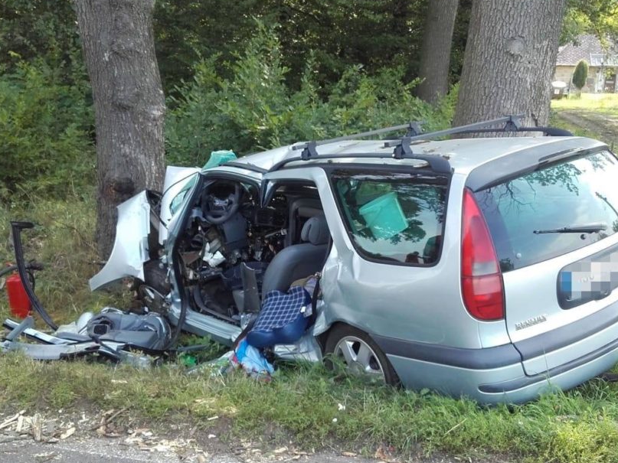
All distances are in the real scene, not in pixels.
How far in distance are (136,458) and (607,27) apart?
91.0 feet

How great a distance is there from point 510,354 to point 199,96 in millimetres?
7805

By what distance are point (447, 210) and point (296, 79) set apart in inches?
497

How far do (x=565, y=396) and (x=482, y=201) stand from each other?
3.96 ft

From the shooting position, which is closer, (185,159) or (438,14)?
(185,159)

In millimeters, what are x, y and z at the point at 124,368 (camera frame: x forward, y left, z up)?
(4730, 1270, -944)

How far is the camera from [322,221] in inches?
192

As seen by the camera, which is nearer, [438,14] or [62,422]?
[62,422]

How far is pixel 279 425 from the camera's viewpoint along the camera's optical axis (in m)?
3.69

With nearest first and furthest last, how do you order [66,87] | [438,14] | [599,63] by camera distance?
[66,87], [438,14], [599,63]

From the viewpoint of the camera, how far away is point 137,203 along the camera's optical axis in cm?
618

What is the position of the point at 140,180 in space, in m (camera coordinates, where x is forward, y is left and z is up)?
(7.11, 1.73, 0.53)

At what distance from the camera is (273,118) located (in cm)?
888

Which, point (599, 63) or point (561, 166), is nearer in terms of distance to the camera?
point (561, 166)

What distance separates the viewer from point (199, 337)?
554 cm

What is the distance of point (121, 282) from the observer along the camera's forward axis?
6930 mm

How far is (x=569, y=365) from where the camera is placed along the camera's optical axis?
11.7 ft

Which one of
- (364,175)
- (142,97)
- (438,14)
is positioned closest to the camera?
(364,175)

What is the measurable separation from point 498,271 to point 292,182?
1.75 m

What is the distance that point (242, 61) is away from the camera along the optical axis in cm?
1102

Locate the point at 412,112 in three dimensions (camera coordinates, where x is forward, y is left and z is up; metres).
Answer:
(10.74, -1.62, 1.86)

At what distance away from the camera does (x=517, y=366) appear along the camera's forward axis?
11.3 feet

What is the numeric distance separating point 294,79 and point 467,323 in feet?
42.6
